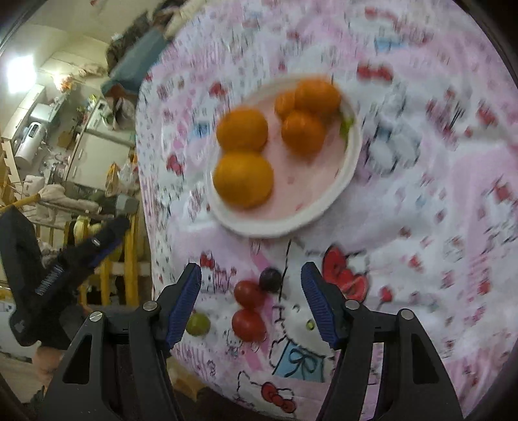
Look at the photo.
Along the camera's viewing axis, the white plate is 142 mm out.
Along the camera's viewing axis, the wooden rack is 1286 mm out.
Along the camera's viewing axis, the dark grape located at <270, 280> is 189 mm out.
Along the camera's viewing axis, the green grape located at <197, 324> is 214 mm out.
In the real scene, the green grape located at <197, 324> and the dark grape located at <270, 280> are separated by 112 mm, point to point.
